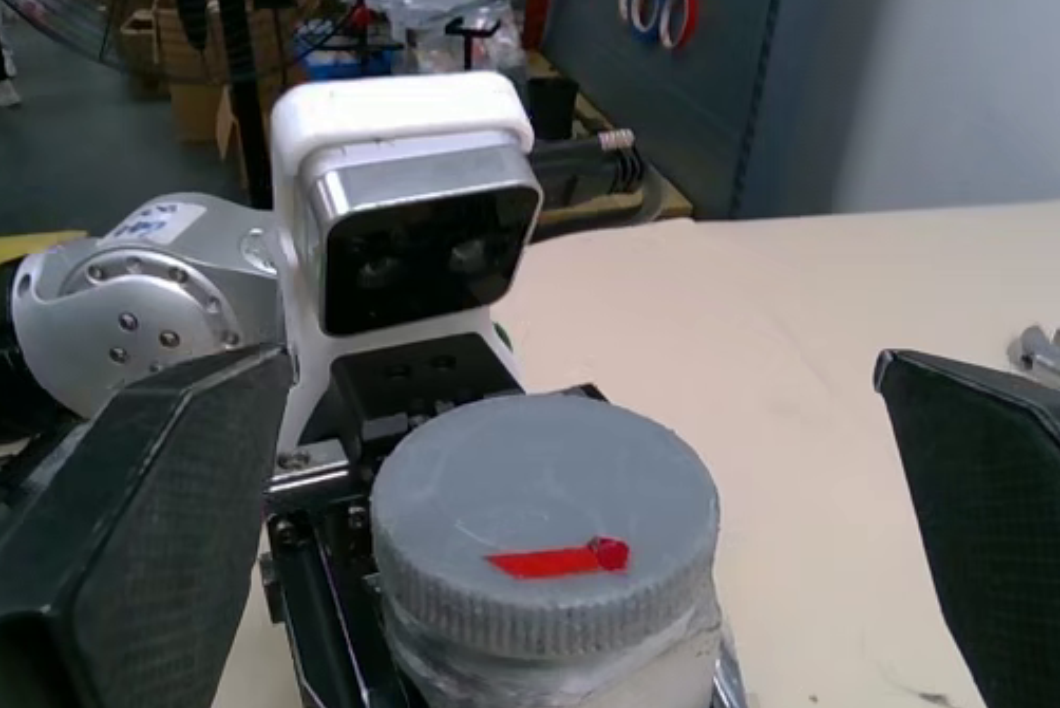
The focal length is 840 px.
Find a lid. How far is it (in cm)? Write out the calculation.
Position in the image: (552, 472)
Edge pixels: (374, 526), (716, 526)
Size in the image = 716 − 374 = 342 px
Physical size ≈ 3.9 cm
Depth = focal length × physical size / size in the image = 840 × 3.9 / 342 = 9.6 cm
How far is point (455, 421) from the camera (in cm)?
11.5
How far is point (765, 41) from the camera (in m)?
0.93
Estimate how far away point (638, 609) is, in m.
0.09
